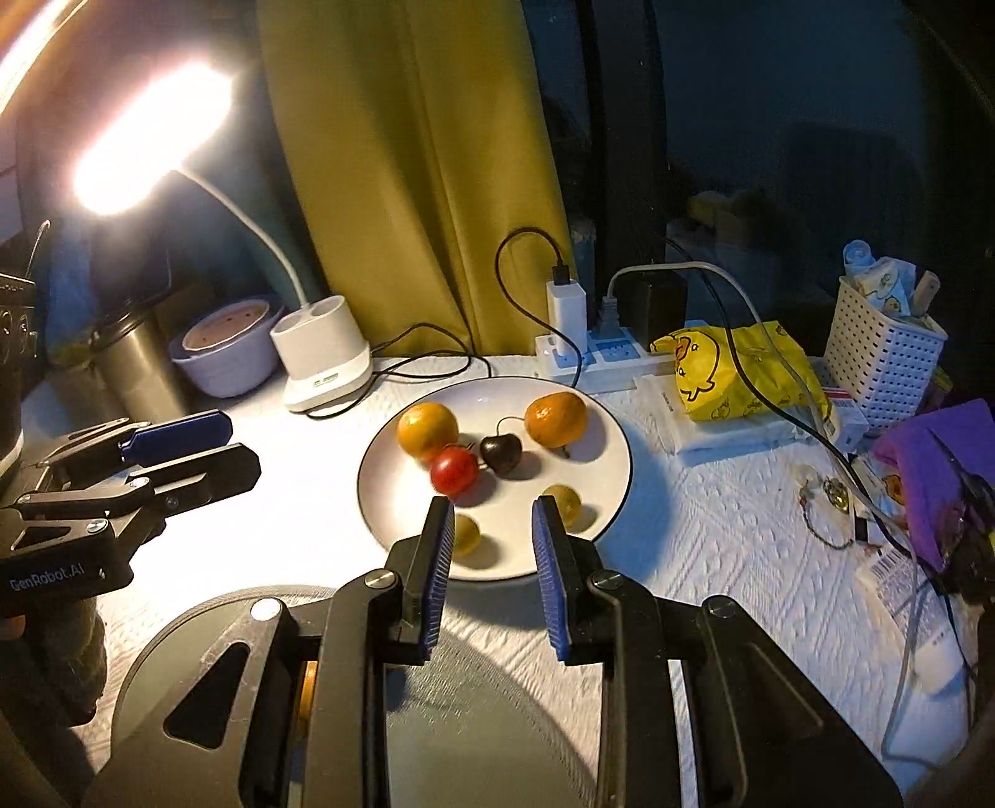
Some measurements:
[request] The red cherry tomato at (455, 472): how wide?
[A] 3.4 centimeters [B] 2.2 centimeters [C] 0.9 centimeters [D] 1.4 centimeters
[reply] [A]
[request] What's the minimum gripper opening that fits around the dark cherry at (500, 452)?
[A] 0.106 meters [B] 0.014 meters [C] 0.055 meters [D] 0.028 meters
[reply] [D]
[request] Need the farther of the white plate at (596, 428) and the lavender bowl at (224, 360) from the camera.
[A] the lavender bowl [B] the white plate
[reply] [A]
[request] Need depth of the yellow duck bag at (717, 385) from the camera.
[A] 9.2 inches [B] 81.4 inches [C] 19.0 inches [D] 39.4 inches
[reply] [A]
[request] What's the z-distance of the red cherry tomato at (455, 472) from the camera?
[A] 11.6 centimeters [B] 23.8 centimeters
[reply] [B]
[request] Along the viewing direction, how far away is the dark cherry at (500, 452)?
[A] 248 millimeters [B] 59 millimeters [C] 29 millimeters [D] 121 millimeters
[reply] [A]
